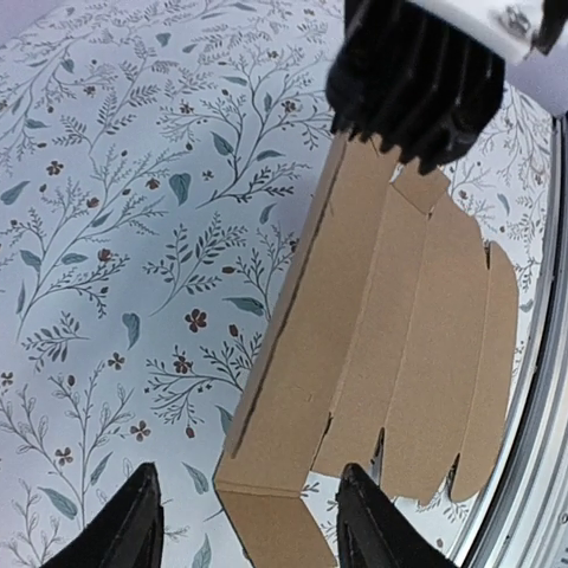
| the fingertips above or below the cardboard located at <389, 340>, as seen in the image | Below |
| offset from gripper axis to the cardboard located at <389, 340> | Right 4.0 inches, down 2.9 inches |
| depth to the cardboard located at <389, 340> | 11.0 inches |
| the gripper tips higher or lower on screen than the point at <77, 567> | Higher |
